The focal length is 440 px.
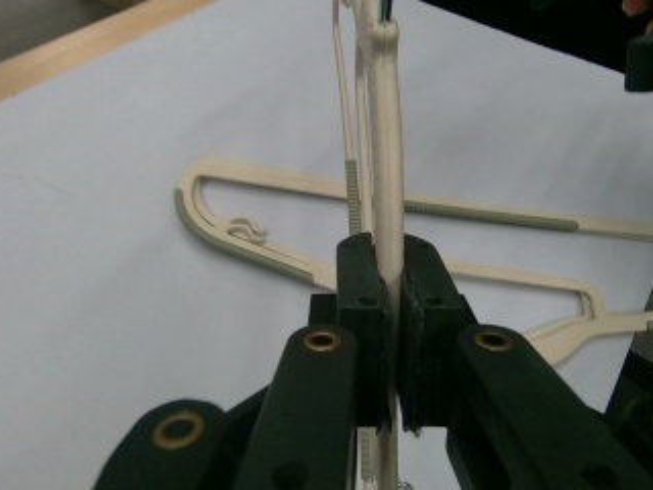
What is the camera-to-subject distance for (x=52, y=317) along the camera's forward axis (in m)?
0.262

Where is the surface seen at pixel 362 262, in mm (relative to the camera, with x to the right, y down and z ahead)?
(8, 4, 95)

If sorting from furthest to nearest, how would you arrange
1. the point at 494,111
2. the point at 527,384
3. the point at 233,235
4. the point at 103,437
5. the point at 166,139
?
the point at 494,111 > the point at 166,139 > the point at 233,235 > the point at 103,437 > the point at 527,384

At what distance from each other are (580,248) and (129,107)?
373 mm

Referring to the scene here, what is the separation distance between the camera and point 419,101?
1.304 feet

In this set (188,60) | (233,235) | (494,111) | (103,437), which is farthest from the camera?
(188,60)

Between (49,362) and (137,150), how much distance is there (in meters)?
0.173

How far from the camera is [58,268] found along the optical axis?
282mm

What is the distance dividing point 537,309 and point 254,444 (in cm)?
26.2

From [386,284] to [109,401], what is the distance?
20.5cm

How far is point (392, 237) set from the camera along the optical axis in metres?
0.091

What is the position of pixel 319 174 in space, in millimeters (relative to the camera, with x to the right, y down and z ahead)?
(-5, -54, 338)

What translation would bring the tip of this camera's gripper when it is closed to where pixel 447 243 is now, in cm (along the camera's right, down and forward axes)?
(7.1, -0.8, 18.8)

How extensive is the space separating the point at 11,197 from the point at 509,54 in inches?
18.12

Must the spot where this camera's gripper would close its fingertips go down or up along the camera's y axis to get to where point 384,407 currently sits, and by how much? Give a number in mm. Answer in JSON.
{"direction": "down", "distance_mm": 23}

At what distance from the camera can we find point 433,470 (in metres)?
0.217

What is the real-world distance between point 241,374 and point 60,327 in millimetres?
111

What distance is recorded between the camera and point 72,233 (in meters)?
0.299

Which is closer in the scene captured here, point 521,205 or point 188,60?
point 521,205

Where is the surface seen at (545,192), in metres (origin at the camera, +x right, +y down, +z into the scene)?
(0.167, -0.040, 0.331)

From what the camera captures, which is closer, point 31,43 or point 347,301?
point 347,301

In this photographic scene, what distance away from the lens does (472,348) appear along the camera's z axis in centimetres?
6.9

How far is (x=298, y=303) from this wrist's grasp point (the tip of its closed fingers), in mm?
163

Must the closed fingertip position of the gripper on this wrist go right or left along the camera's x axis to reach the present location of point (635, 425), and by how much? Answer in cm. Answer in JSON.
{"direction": "right", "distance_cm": 2.8}

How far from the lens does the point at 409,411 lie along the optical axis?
81mm

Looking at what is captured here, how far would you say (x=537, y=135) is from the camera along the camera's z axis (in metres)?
0.371
